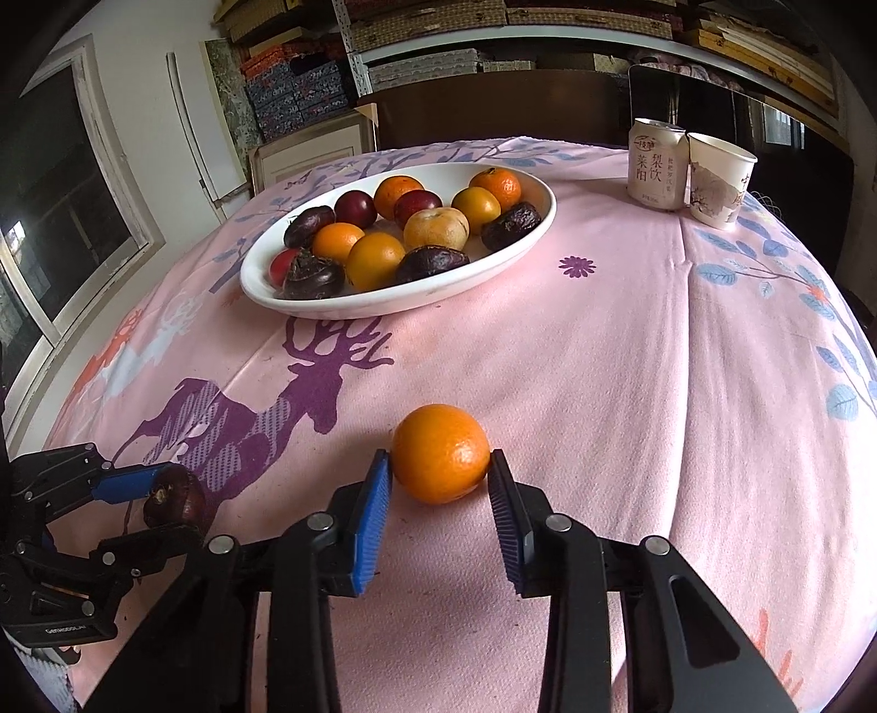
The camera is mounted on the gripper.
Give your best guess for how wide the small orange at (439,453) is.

3.4 cm

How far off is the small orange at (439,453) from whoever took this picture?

10.7 cm

